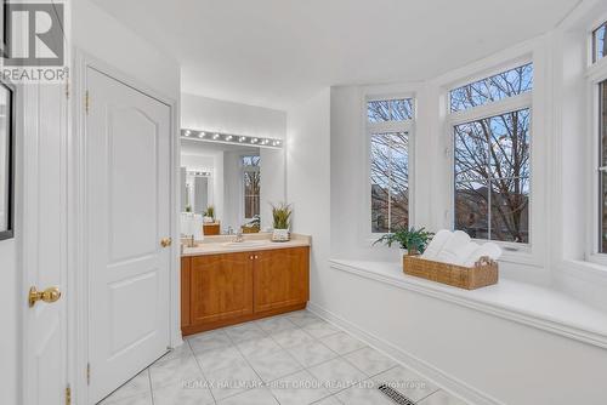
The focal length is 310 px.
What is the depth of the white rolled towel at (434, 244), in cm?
237.7
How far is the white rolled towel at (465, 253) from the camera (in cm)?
218.1
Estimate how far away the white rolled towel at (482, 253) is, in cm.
213.9
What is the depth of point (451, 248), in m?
2.271
